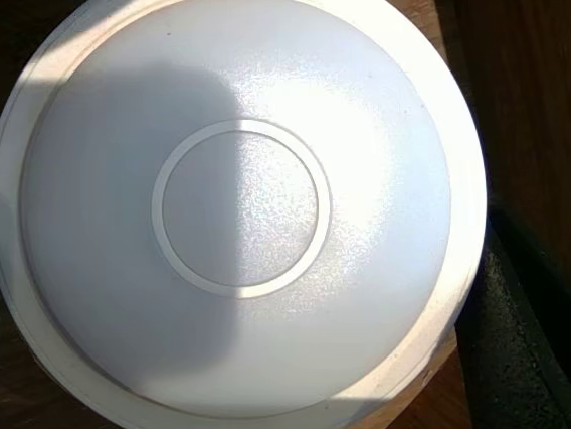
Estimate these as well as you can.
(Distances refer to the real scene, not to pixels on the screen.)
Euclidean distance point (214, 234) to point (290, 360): 21 millimeters
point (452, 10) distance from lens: 174 millimeters
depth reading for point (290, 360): 92 millimeters
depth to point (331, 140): 90 millimeters
